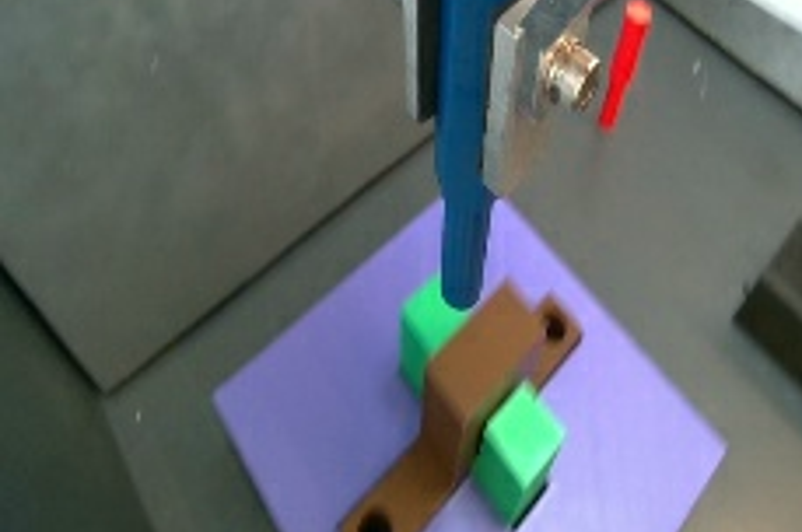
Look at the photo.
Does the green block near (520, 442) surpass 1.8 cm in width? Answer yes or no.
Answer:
Yes
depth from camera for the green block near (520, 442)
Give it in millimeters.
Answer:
279 mm
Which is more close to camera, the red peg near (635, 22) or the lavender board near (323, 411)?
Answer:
The lavender board
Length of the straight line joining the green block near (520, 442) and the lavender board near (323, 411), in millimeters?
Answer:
126 mm
